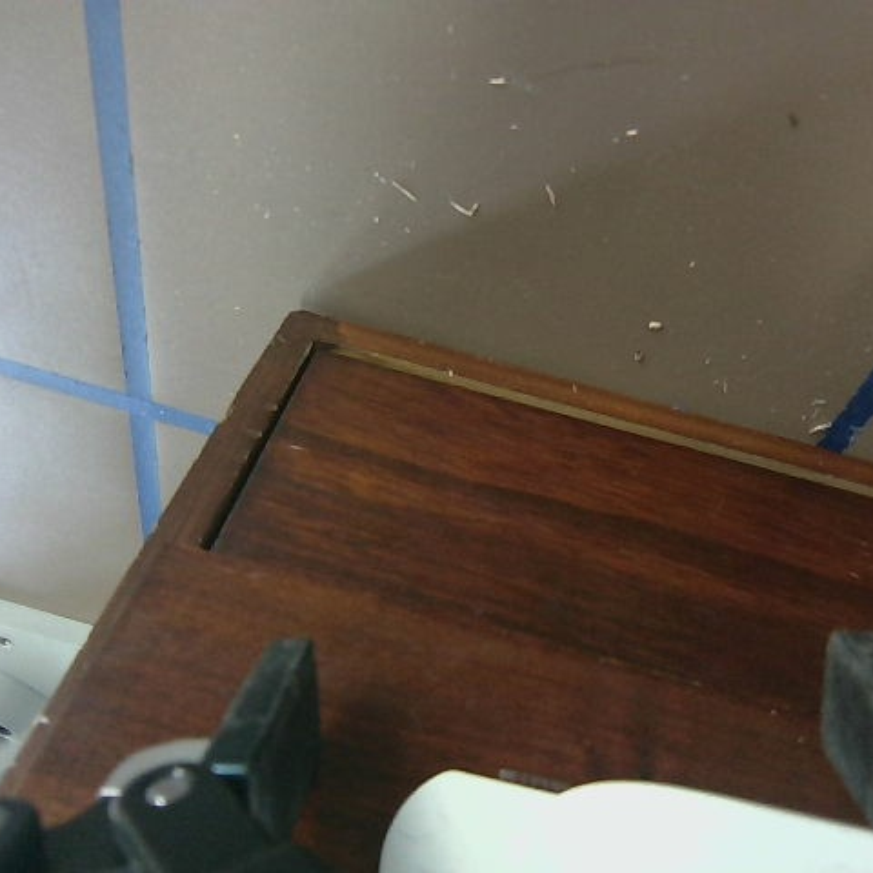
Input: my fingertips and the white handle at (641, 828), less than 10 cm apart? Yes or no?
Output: Yes
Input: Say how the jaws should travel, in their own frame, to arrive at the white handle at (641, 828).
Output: Right: 1.6 cm, down: 4.9 cm, forward: 1.2 cm
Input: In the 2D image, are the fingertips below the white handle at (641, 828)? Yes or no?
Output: No
